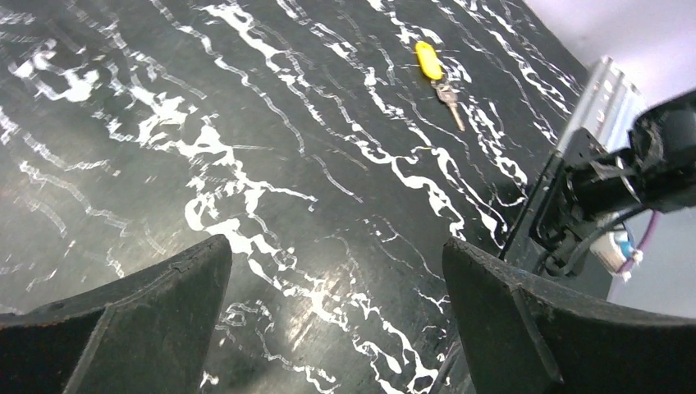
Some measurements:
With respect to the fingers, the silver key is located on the right.
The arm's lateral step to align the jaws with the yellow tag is 3.6 inches right.
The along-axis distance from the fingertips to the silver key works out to 9.3 inches.
